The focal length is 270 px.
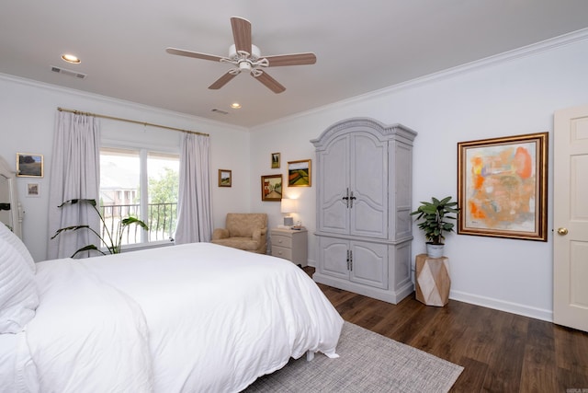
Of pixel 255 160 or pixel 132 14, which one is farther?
pixel 255 160

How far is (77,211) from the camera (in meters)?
3.65

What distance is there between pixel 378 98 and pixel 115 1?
315 centimetres

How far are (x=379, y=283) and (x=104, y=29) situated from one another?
3.82m

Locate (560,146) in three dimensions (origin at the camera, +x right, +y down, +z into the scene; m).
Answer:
(2.48, -0.46, 2.47)

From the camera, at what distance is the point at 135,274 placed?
1.82 metres

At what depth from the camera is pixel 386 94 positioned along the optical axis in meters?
3.73

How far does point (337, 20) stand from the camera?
2.24 m

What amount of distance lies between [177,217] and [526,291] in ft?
15.9

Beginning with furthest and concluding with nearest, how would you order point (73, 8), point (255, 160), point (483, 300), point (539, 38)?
1. point (255, 160)
2. point (483, 300)
3. point (539, 38)
4. point (73, 8)

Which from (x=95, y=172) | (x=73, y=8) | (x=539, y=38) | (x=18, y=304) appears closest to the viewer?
(x=18, y=304)

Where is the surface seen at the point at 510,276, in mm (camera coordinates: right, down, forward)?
(2316, 856, 2842)

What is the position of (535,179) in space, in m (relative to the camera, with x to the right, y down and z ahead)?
(2.45, -0.18, 2.69)

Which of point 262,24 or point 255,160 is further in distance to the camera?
point 255,160

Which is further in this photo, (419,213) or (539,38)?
(419,213)

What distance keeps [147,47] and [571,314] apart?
4.74 meters

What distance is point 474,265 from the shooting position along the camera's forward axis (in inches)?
120

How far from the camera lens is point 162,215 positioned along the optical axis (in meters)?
4.60

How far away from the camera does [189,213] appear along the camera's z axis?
15.3ft

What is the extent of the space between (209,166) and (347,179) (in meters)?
2.78

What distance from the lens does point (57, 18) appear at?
2.20 meters

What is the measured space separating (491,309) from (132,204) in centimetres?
507

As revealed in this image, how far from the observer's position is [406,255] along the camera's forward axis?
11.2 ft
